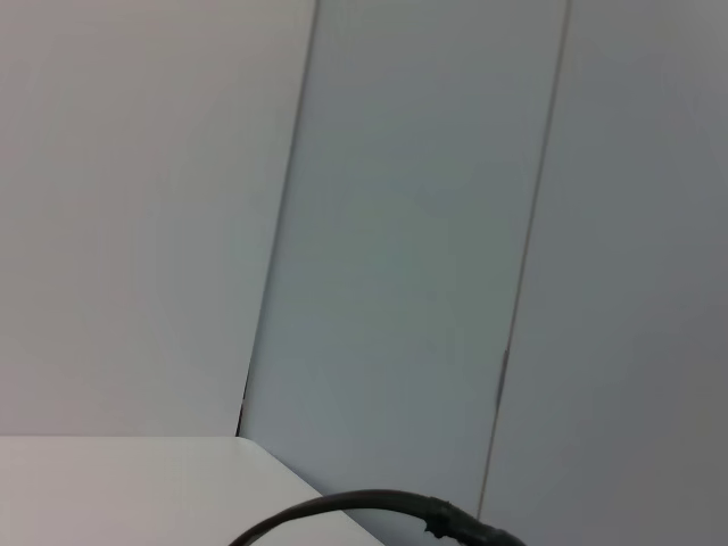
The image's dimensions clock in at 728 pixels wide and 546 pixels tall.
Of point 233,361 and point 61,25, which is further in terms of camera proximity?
point 233,361

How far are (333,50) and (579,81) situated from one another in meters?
0.35

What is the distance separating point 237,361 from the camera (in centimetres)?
86.1

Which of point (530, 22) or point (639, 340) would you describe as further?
point (530, 22)

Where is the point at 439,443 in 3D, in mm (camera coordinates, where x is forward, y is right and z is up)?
(628, 62, -153)

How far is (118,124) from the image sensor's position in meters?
0.73

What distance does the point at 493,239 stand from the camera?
1.981ft

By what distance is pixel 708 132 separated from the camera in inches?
18.29

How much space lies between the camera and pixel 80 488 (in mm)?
623

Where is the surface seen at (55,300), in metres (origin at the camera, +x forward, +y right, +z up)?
(0.723, -0.329, -0.027)

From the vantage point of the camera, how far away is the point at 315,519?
0.66m

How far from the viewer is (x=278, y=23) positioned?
82.0cm

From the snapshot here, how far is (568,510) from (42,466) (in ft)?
1.56

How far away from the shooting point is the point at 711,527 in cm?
43.8

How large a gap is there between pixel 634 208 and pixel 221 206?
483 mm

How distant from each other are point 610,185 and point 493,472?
0.25 metres

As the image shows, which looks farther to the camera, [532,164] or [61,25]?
[61,25]

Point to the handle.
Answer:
[375, 506]
